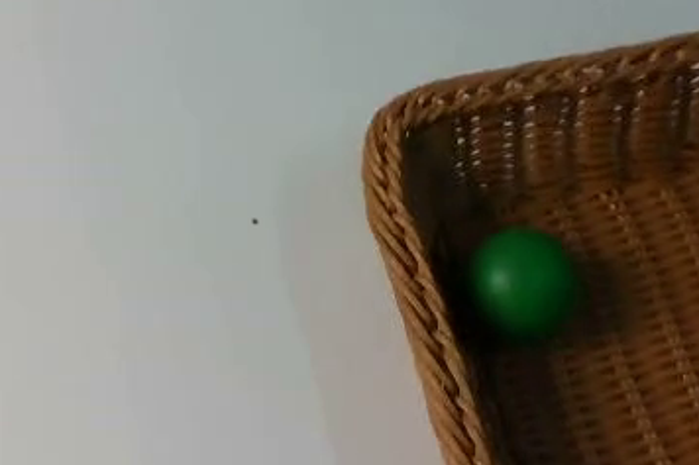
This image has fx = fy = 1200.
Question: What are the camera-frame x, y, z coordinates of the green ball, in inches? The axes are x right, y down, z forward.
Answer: (2.6, 1.4, 17.7)

